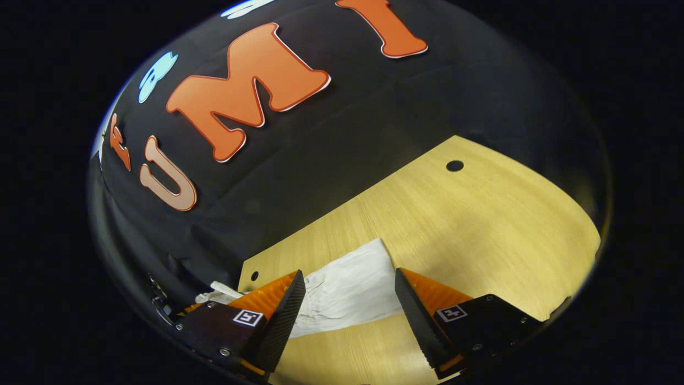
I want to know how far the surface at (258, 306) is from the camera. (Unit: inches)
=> Depth: 3.1 inches.
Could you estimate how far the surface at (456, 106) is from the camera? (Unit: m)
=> Maybe 0.404 meters.
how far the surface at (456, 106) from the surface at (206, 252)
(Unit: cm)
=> It comes to 119.8 centimeters.
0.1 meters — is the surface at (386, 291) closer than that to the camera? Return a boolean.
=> False
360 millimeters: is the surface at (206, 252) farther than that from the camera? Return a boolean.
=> True
